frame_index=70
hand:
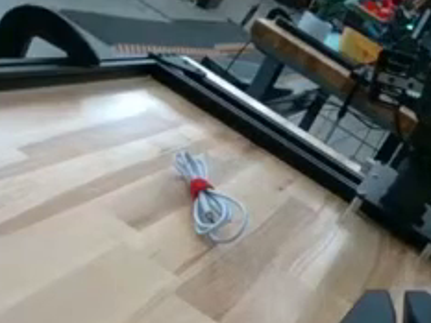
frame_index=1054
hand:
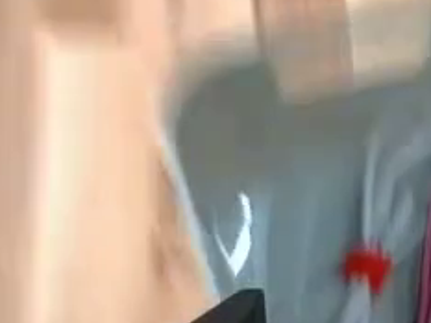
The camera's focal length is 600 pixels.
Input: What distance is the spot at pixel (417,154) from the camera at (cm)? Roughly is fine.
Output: Around 25 centimetres.
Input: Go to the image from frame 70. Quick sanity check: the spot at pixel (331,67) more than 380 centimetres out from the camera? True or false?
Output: False
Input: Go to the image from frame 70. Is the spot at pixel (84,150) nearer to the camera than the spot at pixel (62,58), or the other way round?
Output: Pretty sure it's the spot at pixel (84,150).
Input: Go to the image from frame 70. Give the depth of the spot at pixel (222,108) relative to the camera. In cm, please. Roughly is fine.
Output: Roughly 79 centimetres.
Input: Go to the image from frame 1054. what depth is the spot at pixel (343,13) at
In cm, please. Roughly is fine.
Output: Close to 27 centimetres.
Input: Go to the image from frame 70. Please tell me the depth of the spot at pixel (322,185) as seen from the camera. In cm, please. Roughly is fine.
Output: I'd estimate 75 centimetres.
